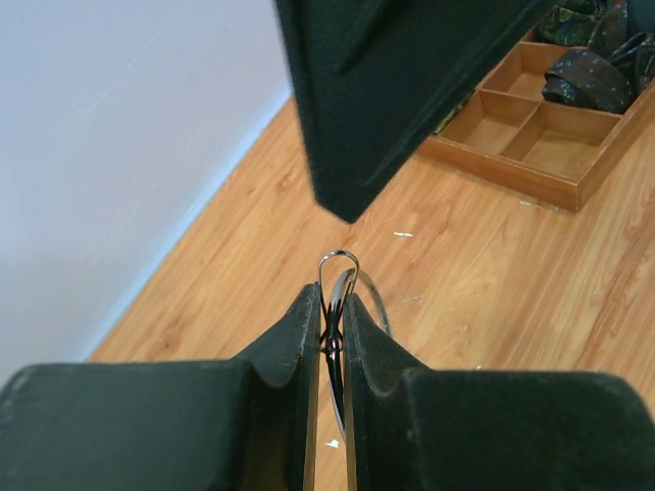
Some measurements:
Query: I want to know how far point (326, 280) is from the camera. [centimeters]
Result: About 52.2 centimeters.
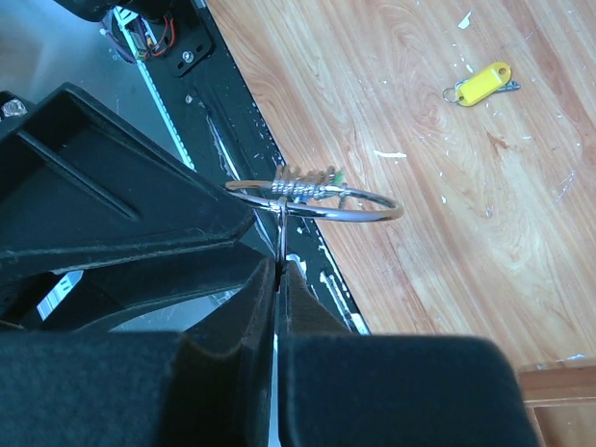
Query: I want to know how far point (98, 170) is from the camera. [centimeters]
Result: About 12.8 centimeters.
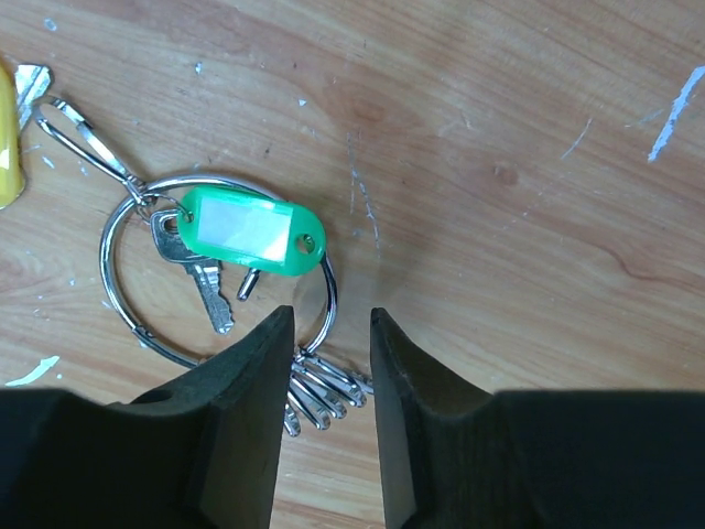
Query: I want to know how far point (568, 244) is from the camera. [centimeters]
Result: About 14.1 centimeters.
